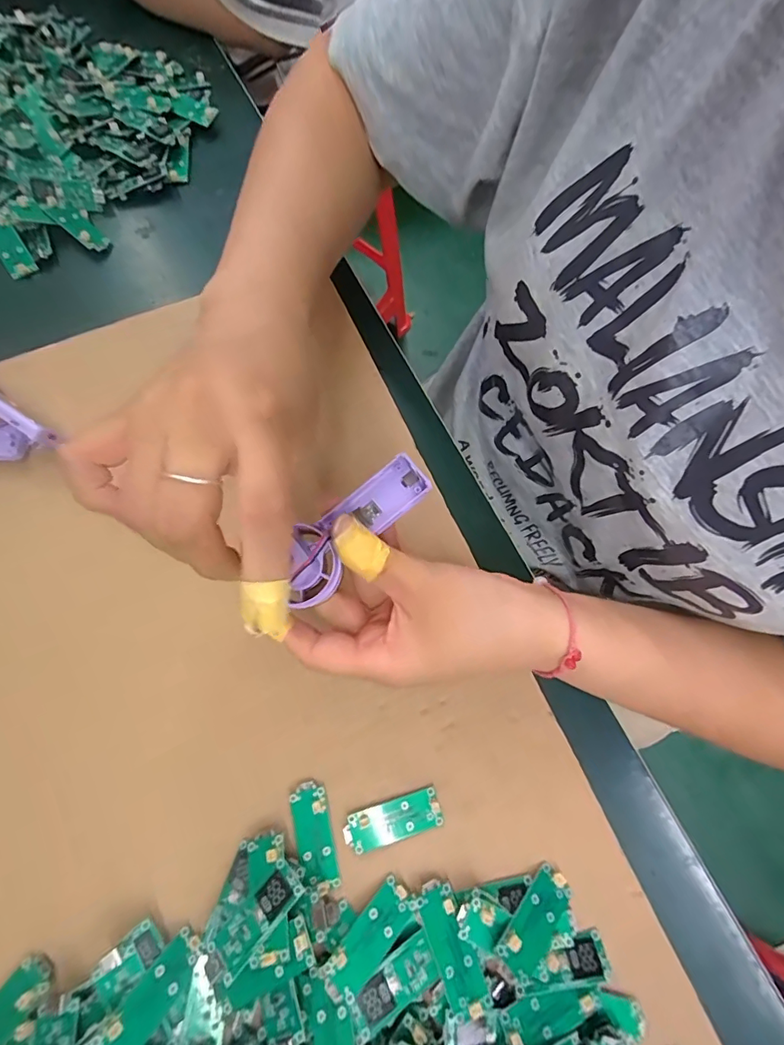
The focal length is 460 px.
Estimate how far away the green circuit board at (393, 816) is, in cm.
24.4
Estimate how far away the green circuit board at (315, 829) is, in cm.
24.1
